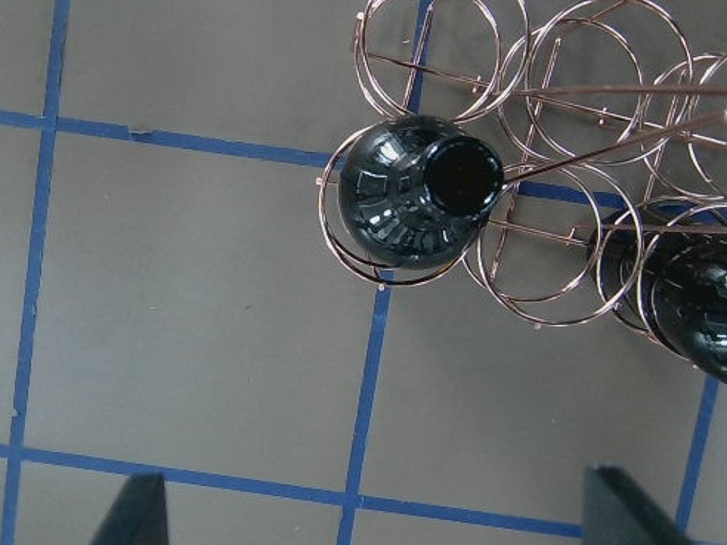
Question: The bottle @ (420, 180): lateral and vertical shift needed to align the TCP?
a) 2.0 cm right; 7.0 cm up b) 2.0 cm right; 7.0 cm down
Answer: a

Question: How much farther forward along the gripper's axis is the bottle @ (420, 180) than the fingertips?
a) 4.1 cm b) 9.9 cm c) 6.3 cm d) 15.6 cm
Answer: c

